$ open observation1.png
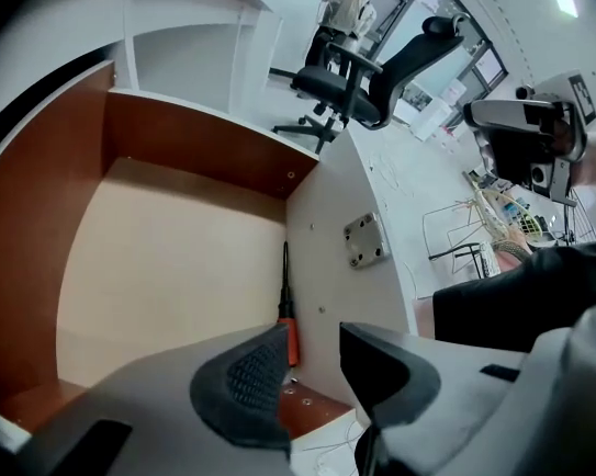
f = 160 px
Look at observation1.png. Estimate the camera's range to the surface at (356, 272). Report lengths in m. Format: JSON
{"value_m": 0.13}
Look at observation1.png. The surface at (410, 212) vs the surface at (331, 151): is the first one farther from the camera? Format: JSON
{"value": true}
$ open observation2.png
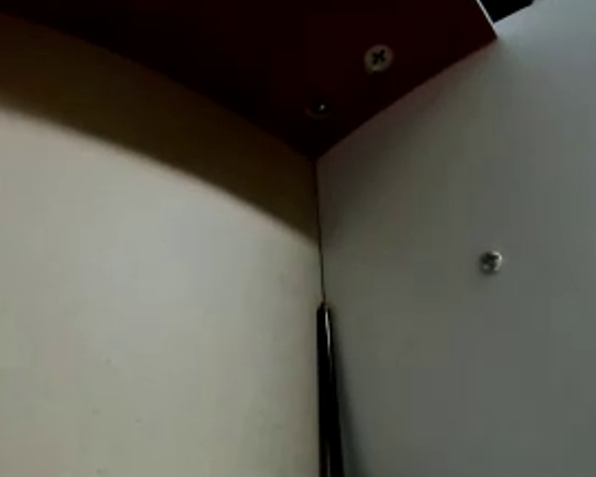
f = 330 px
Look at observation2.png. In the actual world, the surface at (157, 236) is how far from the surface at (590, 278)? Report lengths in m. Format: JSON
{"value_m": 0.12}
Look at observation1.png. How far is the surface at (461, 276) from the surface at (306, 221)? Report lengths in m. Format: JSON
{"value_m": 1.60}
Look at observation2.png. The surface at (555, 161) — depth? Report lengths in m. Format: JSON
{"value_m": 0.08}
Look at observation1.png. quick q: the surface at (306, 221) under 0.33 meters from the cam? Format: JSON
{"value": true}
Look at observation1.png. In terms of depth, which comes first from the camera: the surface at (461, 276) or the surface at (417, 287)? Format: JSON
{"value": "surface at (417, 287)"}
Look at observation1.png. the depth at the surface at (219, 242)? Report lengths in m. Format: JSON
{"value_m": 0.21}
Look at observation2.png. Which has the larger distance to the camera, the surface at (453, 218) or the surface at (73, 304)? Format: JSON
{"value": "surface at (453, 218)"}
